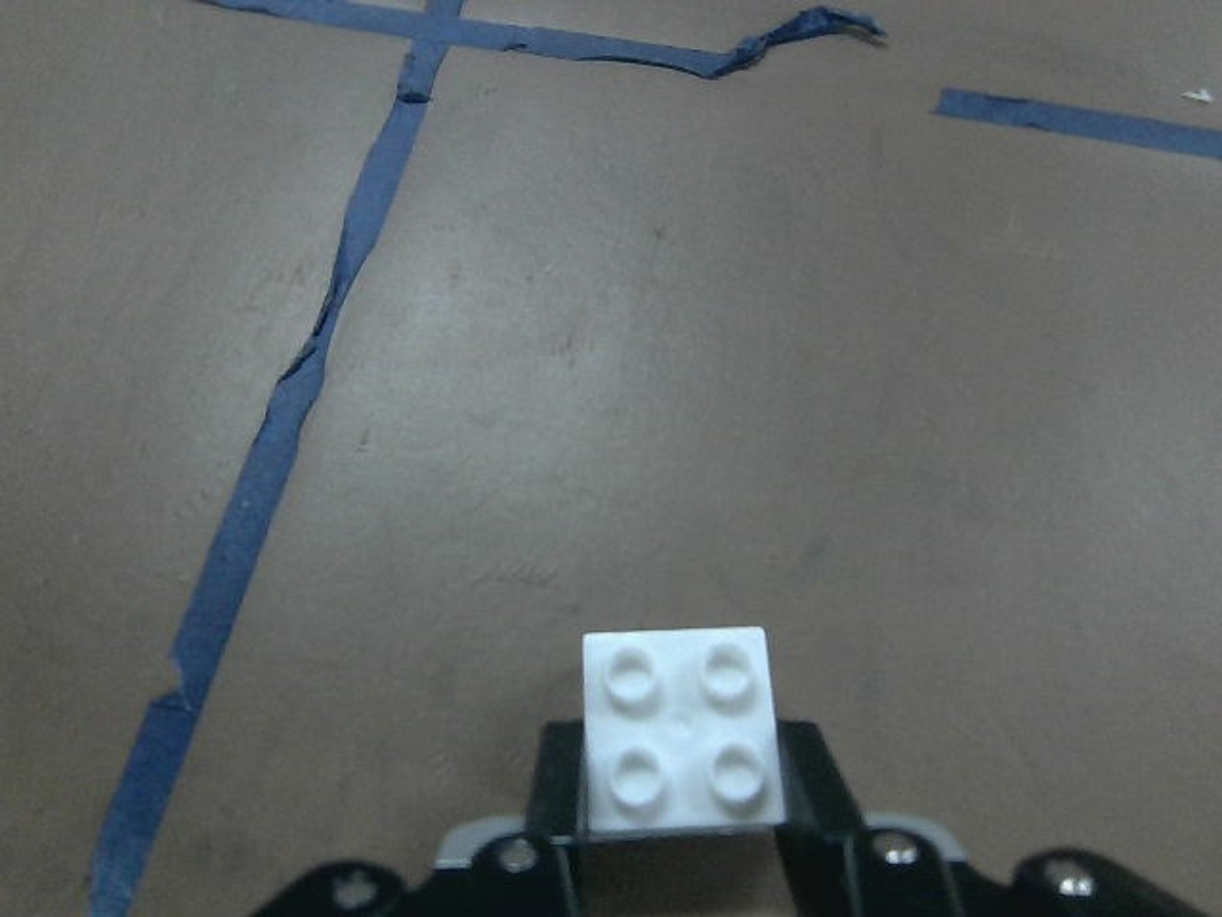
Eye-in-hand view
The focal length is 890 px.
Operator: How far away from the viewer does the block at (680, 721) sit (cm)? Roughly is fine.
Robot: About 14 cm.
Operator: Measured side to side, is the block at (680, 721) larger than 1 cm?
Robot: Yep.
